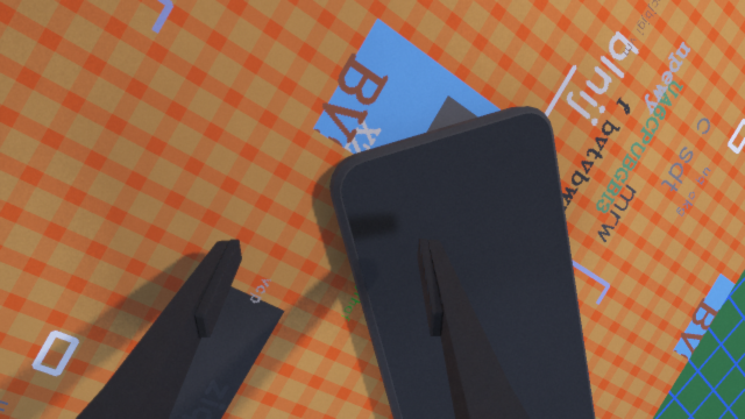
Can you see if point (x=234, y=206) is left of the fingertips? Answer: yes
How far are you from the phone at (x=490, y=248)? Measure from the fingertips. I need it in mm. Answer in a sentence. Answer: It's 53 mm.
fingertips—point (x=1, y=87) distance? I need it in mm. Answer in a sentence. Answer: I'd put it at 85 mm.
